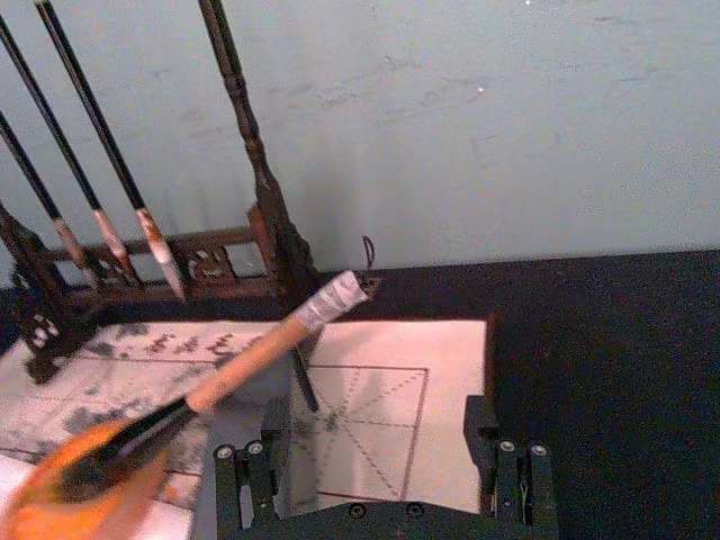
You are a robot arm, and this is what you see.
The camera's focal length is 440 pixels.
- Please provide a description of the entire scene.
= A dark carved stand with several brushes hanging from it stands on a black surface in front of a pale wall. Before it lies paper marked with a square grid and dark ink, while a brush with a wooden section and a silvery end extends across the view above a blurred orange object. The two dark jaws of a gripper are visible at the bottom.
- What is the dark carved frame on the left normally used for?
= Hanging brushes.
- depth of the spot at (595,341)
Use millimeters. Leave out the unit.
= 299
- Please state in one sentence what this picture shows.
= The picture shows calligraphy brushes, a dark carved stand and a sheet of practice paper on a black surface, viewed from above a robotic gripper.
